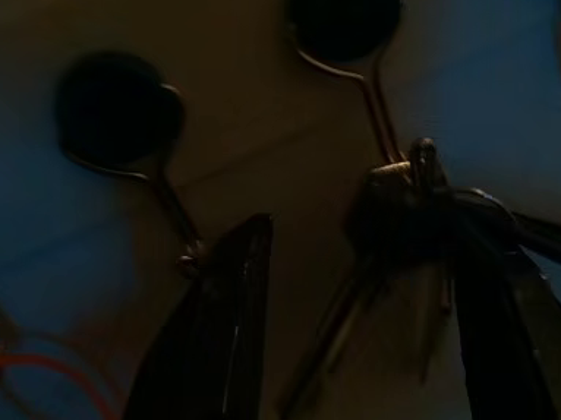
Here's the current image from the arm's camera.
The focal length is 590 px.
Point to a black round knob. Answer: 344,6
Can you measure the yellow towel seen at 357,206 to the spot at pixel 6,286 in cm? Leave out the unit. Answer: can't see any yellow towel
Tell me how far into the scene the spot at pixel 440,82 sits, measured from the camera. (in cm) Leave out the unit. Answer: 10.8
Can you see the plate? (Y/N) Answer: N
